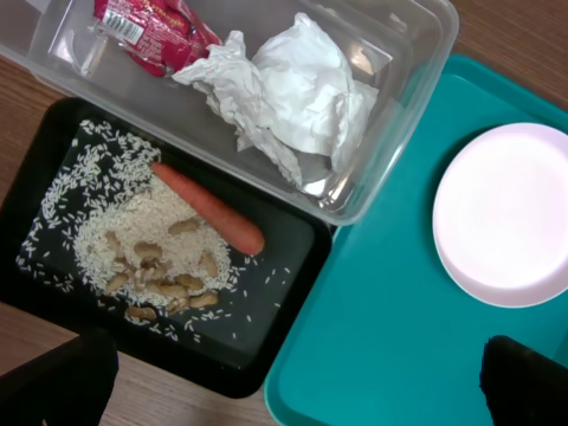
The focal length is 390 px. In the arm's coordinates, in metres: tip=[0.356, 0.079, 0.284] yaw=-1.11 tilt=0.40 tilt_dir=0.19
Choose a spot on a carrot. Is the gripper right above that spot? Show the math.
Carrot: pixel (237, 230)
Spot straight below the gripper: (265, 227)
Error right in the image ≈ -0.026 m
Error up in the image ≈ 0.001 m
Image right, in the arm's axes = (cos(yaw), sin(yaw)) = (cos(-1.11), sin(-1.11)) = (0.445, -0.896)
Image up, in the arm's axes = (-sin(yaw), cos(yaw)) = (0.896, 0.445)
Move = error right × image right + error up × image up = -0.026 × (0.445, -0.896) + 0.001 × (0.896, 0.445) = (-0.011, 0.024) m
Target = tip + move = (0.356, 0.079) + (-0.011, 0.024) = (0.345, 0.103) m
Distance to move = √((-0.011)² + 0.024²) = 0.026 m
Lined up (within 0.02 m)? 0.026 ≥ 0.02, so no
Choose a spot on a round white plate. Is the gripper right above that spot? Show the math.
Round white plate: pixel (521, 202)
Spot straight below the gripper: (265, 227)
Error right in the image ≈ 0.266 m
Error up in the image ≈ 0.028 m
Image right, in the arm's axes = (cos(yaw), sin(yaw)) = (cos(-1.11), sin(-1.11)) = (0.445, -0.896)
Image up, in the arm's axes = (-sin(yaw), cos(yaw)) = (0.896, 0.445)
Move = error right × image right + error up × image up = 0.266 × (0.445, -0.896) + 0.028 × (0.896, 0.445) = (0.143, -0.226) m
Target = tip + move = (0.356, 0.079) + (0.143, -0.226) = (0.499, -0.147) m
Distance to move = √(0.143² + (-0.226)²) = 0.267 m
Lined up (within 0.02 m)? 0.267 ≥ 0.02, so no
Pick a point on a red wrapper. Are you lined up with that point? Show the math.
Red wrapper: pixel (163, 34)
Spot straight below the gripper: (265, 227)
Error right in the image ≈ -0.091 m
Error up in the image ≈ 0.174 m
Image right, in the arm's axes = (cos(yaw), sin(yaw)) = (cos(-1.11), sin(-1.11)) = (0.445, -0.896)
Image up, in the arm's axes = (-sin(yaw), cos(yaw)) = (0.896, 0.445)
Move = error right × image right + error up × image up = -0.091 × (0.445, -0.896) + 0.174 × (0.896, 0.445) = (0.115, 0.159) m
Target = tip + move = (0.356, 0.079) + (0.115, 0.159) = (0.471, 0.238) m
Distance to move = √(0.115² + 0.159²) = 0.196 m
Lined up (within 0.02 m)? 0.196 ≥ 0.02, so no
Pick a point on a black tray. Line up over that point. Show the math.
Black tray: pixel (224, 365)
Spot straight below the gripper: (265, 227)
Error right in the image ≈ -0.040 m
Error up in the image ≈ -0.140 m
Image right, in the arm's axes = (cos(yaw), sin(yaw)) = (cos(-1.11), sin(-1.11)) = (0.445, -0.896)
Image up, in the arm's axes = (-sin(yaw), cos(yaw)) = (0.896, 0.445)
Move = error right × image right + error up × image up = -0.040 × (0.445, -0.896) + (-0.140) × (0.896, 0.445) = (-0.143, -0.026) m
Target = tip + move = (0.356, 0.079) + (-0.143, -0.026) = (0.213, 0.053) m
Distance to move = √((-0.143)² + (-0.026)²) = 0.145 m
Lined up before moving (within 0.02 m)? 0.145 ≥ 0.02, so no
